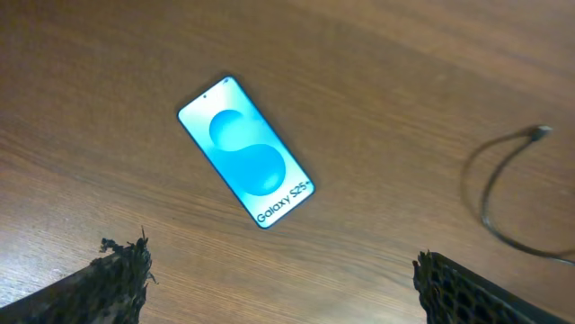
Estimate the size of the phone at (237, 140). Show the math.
Physical size ≈ 15.7 cm
Edges: (202, 93), (289, 209)
Size in the image = √((289 − 202)² + (209 − 93)²) = 145 px
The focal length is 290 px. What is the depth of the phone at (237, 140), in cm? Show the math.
Distance from the camera = focal length × physical size / size in the image = 290 × 15.7 / 145 = 31.4 cm
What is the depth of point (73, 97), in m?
0.312
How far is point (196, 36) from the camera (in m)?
0.328
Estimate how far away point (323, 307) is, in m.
0.322
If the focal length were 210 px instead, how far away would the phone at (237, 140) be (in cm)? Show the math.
Distance from the camera = focal length × physical size / size in the image = 210 × 15.7 / 145 = 22.7 cm
